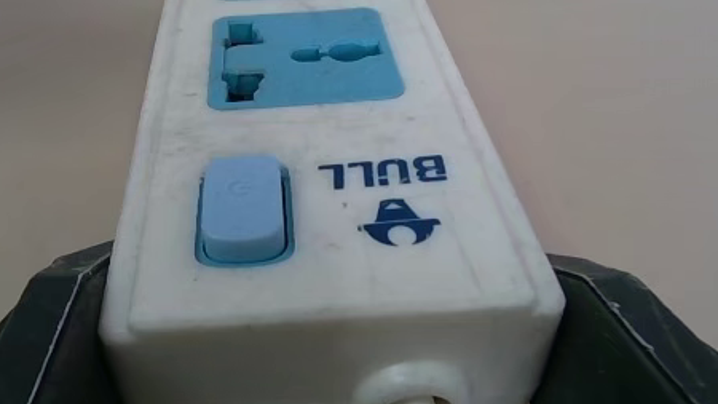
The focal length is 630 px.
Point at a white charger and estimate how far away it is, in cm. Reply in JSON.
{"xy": [331, 275], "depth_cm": 7.5}
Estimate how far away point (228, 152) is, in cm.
9.2
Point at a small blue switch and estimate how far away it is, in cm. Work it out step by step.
Location: (241, 219)
Endpoints: (200, 209), (283, 209)
Size in the image = 283 − 200 = 83 px
Physical size ≈ 1.0 cm
Depth = focal length × physical size ÷ size in the image = 630 × 1.0 ÷ 83 = 7.6 cm
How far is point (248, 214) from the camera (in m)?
0.078
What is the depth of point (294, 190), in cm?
8.5
